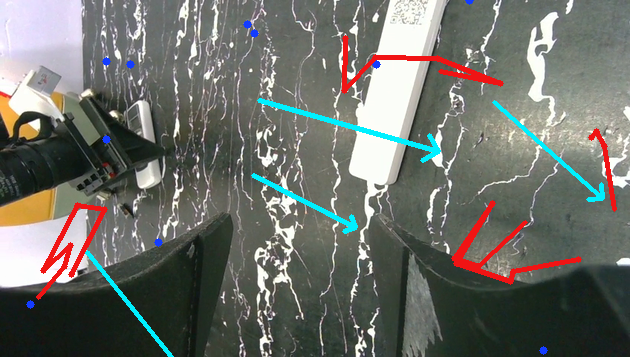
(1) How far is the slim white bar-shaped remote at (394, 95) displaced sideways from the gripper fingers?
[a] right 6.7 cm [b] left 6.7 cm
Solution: a
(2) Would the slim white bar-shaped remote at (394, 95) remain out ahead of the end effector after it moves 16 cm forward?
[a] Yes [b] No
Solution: b
